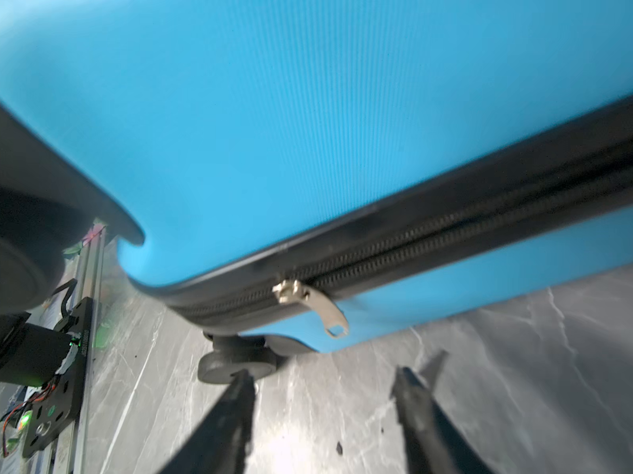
What is the distance between the camera and the point at (146, 251) (mm)?
Answer: 87 millimeters
So how far is the point at (318, 249) from the point at (568, 382) (mm)?
Answer: 158 millimeters
Estimate the camera's range to the point at (568, 382). In mm, please.
Answer: 139 millimeters
I want to know how far the point at (245, 430) is from the camera. In mm, please.
Answer: 81 millimeters
How far away from the viewer does the point at (379, 179) sit (mm)?
Answer: 72 millimeters
Judging from the image, how far is the point at (467, 292) from the point at (379, 179) (mm)?
Answer: 101 millimeters
checking depth order, the point at (318, 249) or the point at (592, 416) nearer the camera?
Answer: the point at (318, 249)
